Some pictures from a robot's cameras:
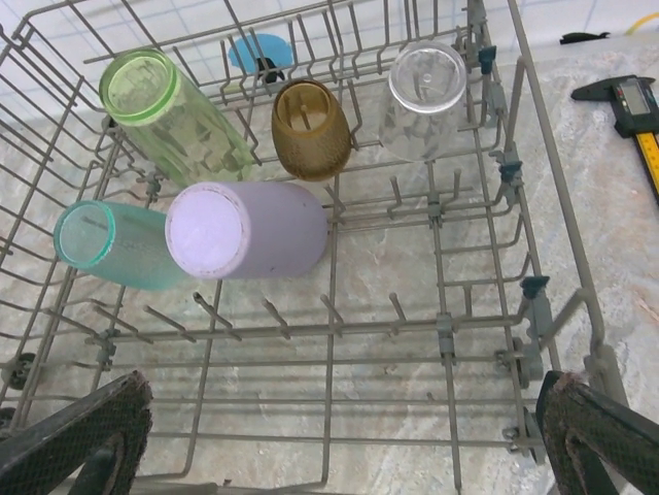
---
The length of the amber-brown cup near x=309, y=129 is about 9.2 centimeters.
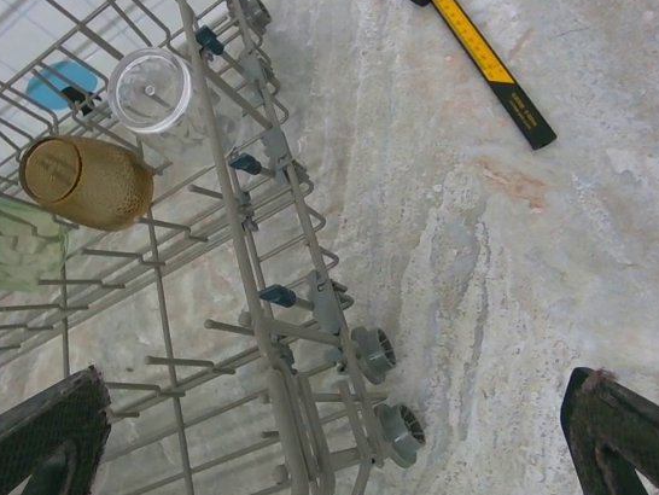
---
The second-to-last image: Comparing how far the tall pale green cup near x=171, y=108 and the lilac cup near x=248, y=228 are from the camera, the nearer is the lilac cup.
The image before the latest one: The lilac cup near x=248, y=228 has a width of 6.4 centimeters.
